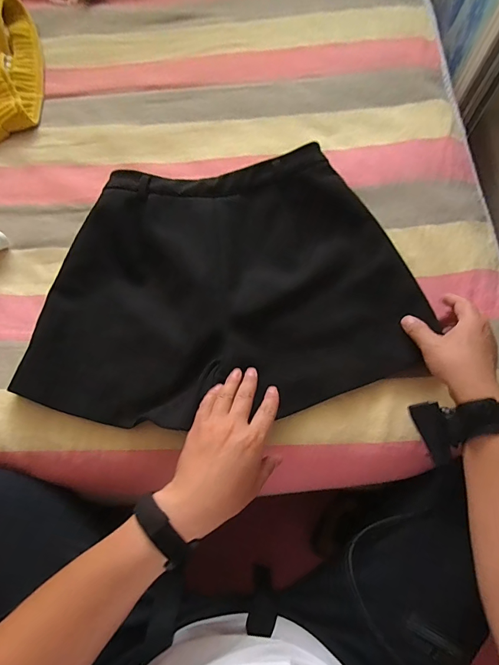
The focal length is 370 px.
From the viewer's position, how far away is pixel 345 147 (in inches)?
24.96

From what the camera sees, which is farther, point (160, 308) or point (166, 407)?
point (160, 308)

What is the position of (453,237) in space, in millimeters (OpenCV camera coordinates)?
(292, -129, 550)

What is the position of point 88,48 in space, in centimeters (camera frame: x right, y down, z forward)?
(-28.9, -49.7, 73.2)

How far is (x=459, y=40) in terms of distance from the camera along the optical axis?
2.629 ft

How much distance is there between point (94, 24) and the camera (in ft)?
2.478

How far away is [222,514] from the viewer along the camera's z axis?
0.319 meters

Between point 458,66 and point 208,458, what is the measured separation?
90.4 centimetres

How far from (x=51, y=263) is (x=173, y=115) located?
0.331 metres

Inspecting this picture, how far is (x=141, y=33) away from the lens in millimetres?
747

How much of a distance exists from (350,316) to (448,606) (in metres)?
0.356

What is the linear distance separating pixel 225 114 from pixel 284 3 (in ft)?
0.866

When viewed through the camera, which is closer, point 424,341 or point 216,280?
point 424,341

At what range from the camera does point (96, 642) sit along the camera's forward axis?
27.5cm

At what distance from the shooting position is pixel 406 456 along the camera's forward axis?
17.31 inches

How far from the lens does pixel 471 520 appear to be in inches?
13.58

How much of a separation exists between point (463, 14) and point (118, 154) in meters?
0.713

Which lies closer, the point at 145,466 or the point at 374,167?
the point at 145,466

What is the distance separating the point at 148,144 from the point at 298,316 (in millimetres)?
404

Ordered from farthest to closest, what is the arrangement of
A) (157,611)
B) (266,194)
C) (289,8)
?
1. (289,8)
2. (266,194)
3. (157,611)

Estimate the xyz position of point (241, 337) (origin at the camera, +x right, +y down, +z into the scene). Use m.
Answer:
(-0.010, 0.011, 0.470)

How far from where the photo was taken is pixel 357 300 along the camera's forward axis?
49.3cm

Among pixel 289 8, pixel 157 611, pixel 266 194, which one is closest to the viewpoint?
pixel 157 611
